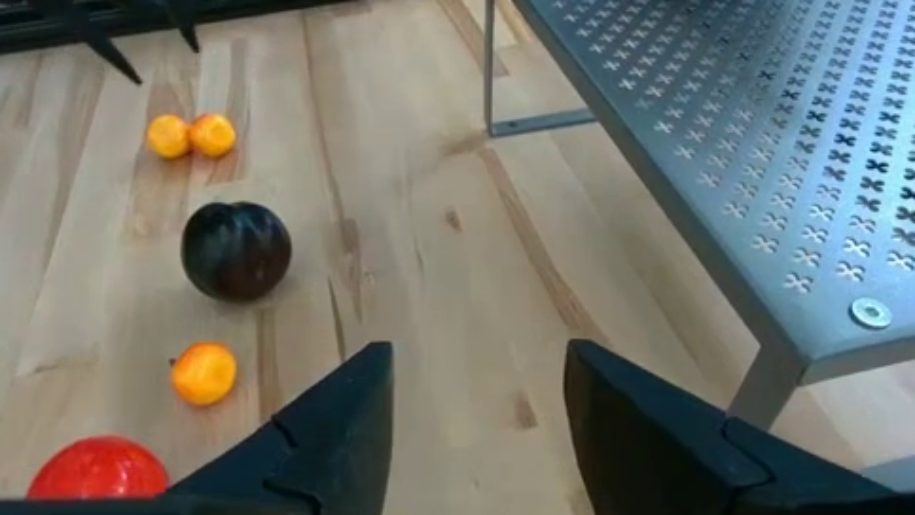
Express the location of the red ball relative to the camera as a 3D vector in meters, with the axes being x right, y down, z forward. (-0.134, 0.080, 0.248)
